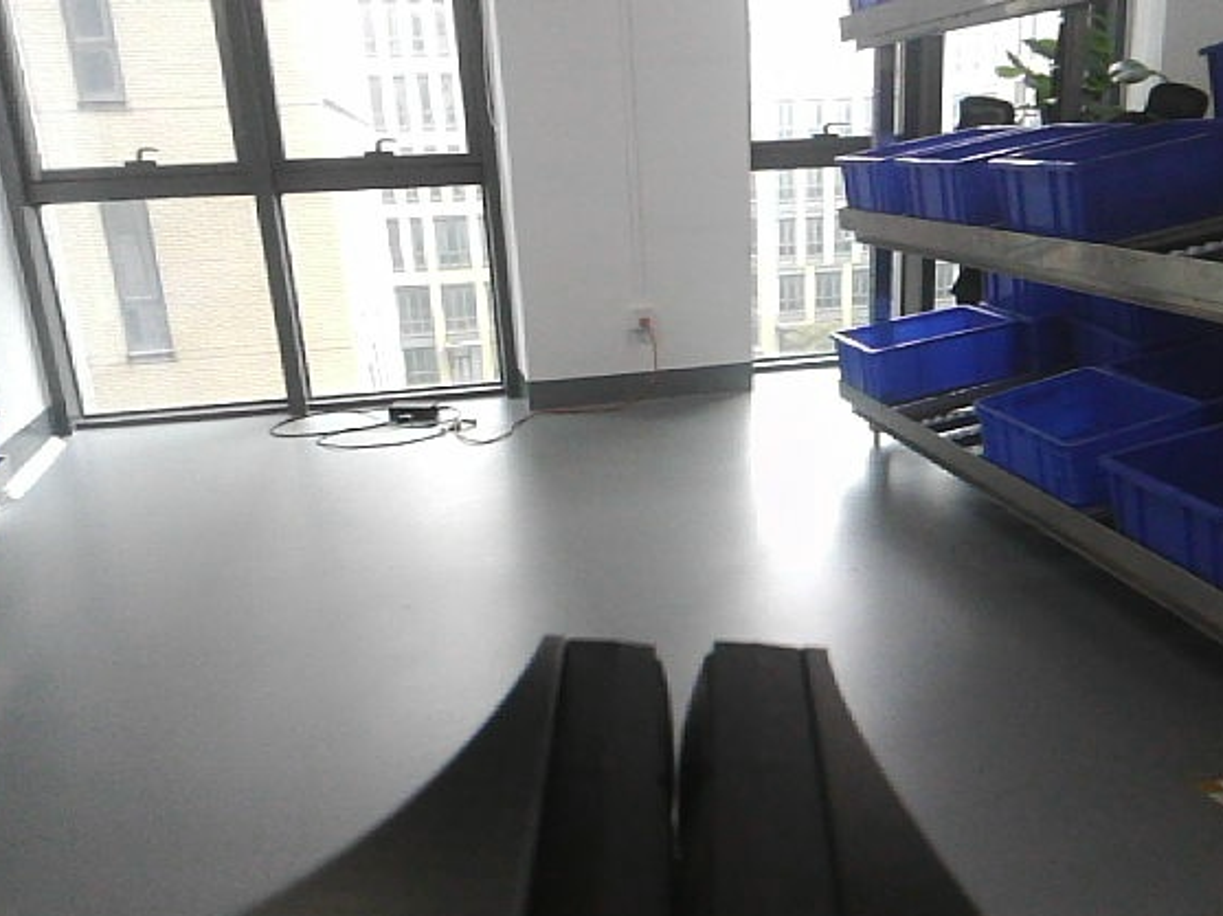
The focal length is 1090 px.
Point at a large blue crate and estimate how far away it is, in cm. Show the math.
Position in the image: (945, 350)
Opposite edges: (841, 373), (1020, 331)
Span in pixels = √((1020 − 841)² + (373 − 331)²) = 184 px
Physical span ≈ 49.1 cm
Distance from the camera = focal length × physical span ÷ span in pixels = 1090 × 49.1 ÷ 184 = 290.9 cm
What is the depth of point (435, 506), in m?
2.879
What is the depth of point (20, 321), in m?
3.435
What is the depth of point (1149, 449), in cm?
201.3
